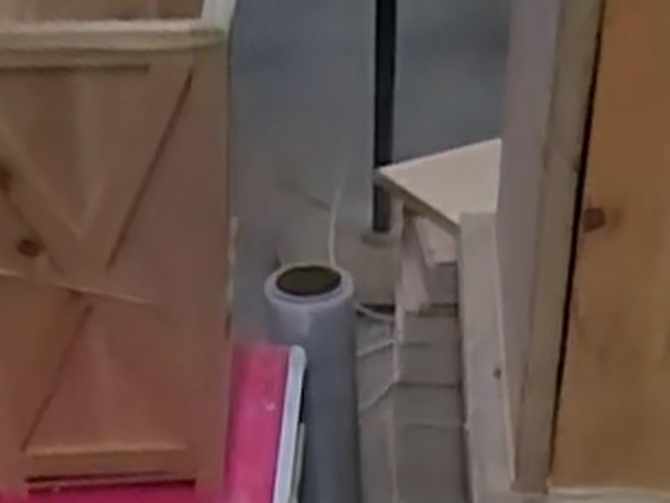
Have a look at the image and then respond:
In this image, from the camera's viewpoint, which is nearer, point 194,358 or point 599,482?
point 599,482

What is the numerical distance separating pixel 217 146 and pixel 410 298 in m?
0.329

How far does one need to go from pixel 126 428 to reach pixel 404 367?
0.950 ft

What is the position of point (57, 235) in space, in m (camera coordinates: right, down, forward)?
(-0.214, -0.013, 0.952)

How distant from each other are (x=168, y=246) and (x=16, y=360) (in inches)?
7.06

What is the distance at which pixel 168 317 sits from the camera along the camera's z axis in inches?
39.60

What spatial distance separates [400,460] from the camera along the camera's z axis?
126.7 cm

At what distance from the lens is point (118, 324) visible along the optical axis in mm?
1011

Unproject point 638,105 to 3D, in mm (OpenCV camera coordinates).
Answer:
(161, -78, 656)

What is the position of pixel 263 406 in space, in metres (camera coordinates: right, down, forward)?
(-0.071, 0.153, 1.216)

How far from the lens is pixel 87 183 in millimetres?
932

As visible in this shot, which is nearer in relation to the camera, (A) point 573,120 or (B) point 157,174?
(A) point 573,120

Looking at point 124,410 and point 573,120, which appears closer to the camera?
point 573,120

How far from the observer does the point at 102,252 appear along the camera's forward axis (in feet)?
3.162

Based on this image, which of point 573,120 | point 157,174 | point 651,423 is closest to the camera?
point 573,120

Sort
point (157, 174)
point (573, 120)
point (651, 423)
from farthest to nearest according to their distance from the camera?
point (157, 174) > point (651, 423) > point (573, 120)

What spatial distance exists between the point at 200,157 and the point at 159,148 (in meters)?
0.031

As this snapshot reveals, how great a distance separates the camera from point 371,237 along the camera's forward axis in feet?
6.977

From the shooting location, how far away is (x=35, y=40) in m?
0.915

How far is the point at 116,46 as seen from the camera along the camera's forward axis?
0.885 meters

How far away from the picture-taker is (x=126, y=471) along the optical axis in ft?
3.602

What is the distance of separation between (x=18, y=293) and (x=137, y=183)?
0.488 feet

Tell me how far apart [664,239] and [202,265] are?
0.444m
